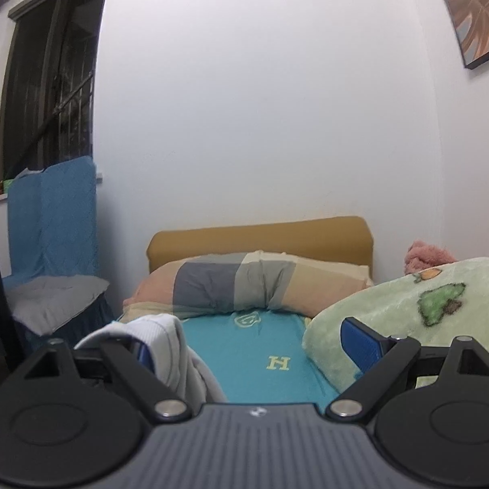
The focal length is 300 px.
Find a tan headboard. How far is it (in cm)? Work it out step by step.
Location: (336, 239)
Opposite edges: (150, 242), (373, 245)
Size in the image = √((373 - 150)² + (245 - 242)²) = 223 px
Real size ≈ 82.3 cm
Distance from the camera = focal length · real size / size in the image = 300 · 82.3 / 223 = 110.7 cm
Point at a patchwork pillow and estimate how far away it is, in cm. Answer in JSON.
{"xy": [204, 285], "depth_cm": 76.1}
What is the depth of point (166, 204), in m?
1.185
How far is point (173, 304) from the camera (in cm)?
73.4
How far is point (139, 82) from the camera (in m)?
1.093
